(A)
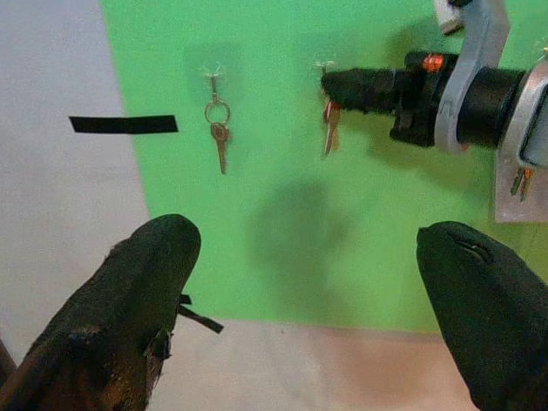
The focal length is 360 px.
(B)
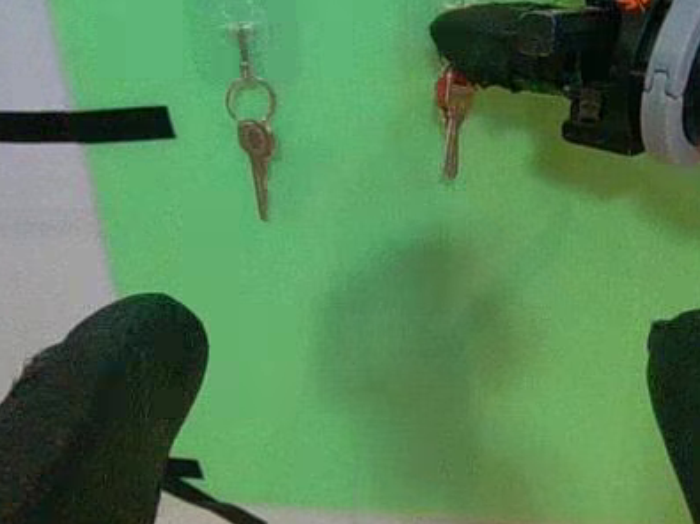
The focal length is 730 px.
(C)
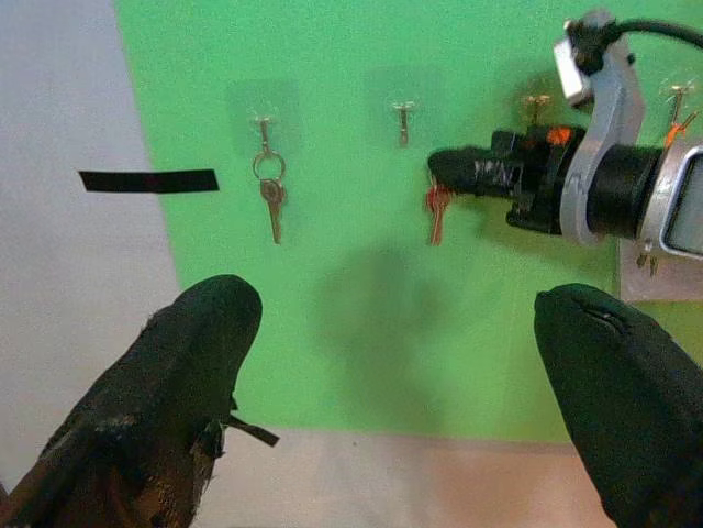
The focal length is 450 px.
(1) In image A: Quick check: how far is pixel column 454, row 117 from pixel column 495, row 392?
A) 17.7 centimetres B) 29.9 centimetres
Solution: A) 17.7 centimetres
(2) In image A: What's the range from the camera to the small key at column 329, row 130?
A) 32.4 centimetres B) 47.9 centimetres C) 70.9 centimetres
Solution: A) 32.4 centimetres
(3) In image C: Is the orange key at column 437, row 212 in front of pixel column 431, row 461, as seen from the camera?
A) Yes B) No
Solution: A) Yes
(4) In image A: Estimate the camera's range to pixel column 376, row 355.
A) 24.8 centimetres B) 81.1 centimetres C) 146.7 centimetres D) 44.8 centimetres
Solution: D) 44.8 centimetres
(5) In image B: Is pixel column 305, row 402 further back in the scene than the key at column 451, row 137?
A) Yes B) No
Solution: A) Yes
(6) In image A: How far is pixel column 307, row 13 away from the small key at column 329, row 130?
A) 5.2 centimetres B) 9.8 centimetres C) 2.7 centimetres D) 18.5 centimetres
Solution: B) 9.8 centimetres
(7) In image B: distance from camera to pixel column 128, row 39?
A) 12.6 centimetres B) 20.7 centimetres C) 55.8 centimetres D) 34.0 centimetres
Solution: D) 34.0 centimetres
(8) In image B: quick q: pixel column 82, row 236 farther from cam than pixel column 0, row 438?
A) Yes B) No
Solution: A) Yes
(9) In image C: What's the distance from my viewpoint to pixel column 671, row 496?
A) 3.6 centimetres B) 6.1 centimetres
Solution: B) 6.1 centimetres
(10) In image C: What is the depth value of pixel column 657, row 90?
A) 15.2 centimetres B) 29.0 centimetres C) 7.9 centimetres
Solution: B) 29.0 centimetres
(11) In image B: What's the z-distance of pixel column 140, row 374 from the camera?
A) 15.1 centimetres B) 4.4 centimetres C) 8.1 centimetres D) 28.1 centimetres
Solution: C) 8.1 centimetres
